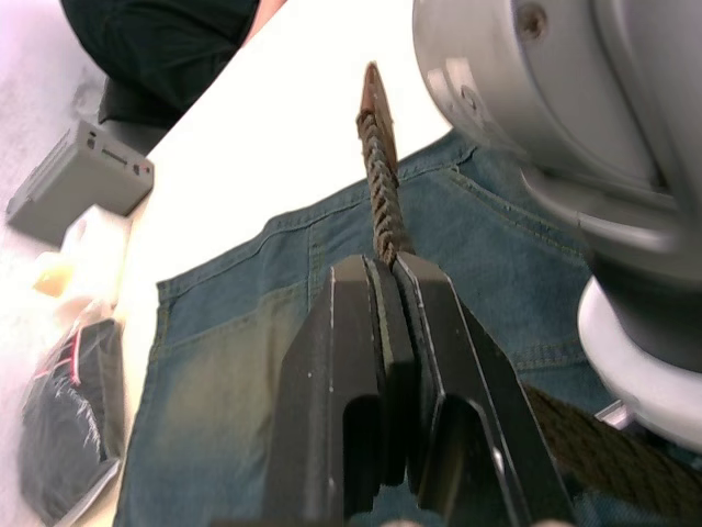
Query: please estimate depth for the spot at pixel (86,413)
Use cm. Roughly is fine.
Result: 42
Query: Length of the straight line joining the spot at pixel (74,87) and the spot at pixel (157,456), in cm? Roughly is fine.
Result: 86
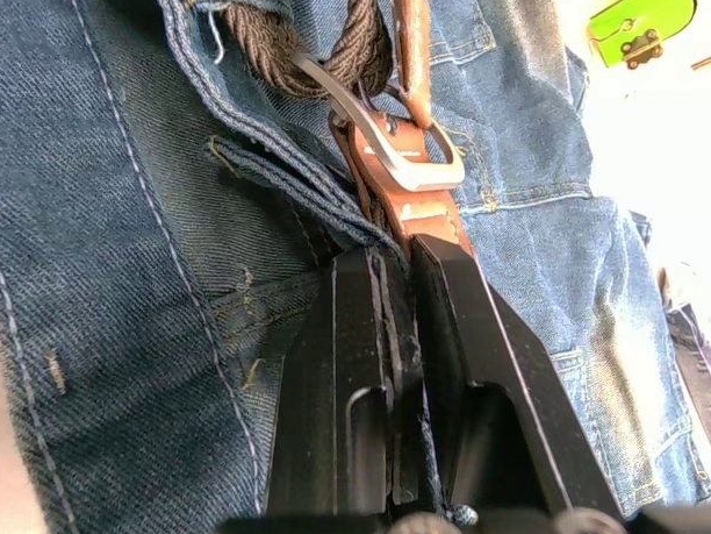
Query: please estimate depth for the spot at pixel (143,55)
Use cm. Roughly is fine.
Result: 11
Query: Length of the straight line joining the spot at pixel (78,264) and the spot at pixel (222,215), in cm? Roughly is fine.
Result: 3
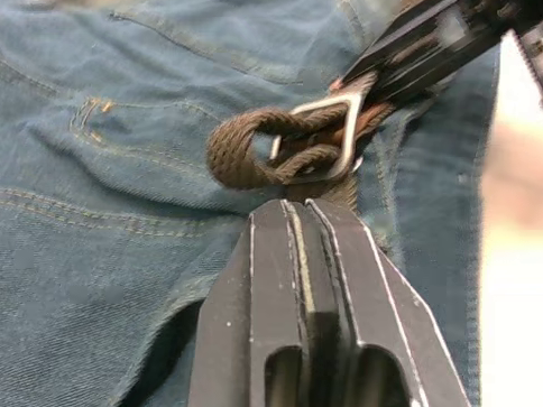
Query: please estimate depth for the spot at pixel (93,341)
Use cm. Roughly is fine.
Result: 17
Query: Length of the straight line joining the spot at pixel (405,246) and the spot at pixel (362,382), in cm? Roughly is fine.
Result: 15
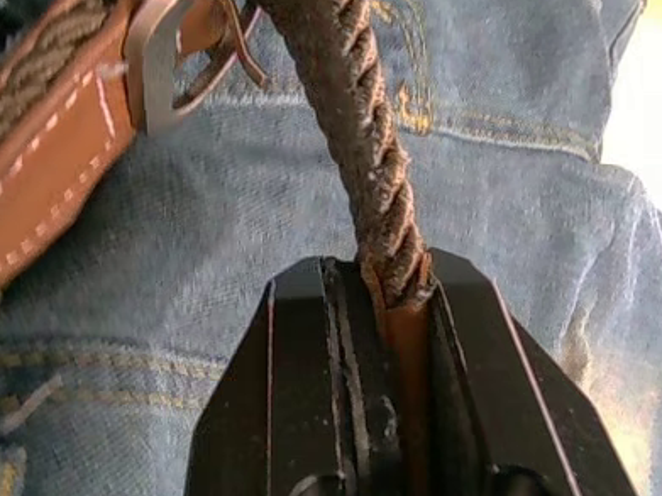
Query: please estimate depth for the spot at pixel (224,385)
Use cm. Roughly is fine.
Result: 7
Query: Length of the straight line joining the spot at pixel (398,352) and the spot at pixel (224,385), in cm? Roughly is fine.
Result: 2
